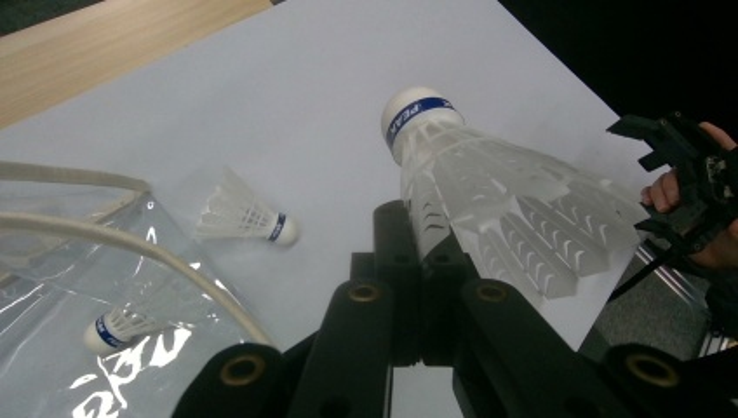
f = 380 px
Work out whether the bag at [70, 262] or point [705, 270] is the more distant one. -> point [705, 270]
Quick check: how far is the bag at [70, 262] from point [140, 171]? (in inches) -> 3.5 inches
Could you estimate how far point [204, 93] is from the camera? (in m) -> 0.367 meters
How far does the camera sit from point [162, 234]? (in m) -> 0.315 meters
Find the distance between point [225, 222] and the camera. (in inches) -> 12.6 inches
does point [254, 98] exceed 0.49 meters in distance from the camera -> no
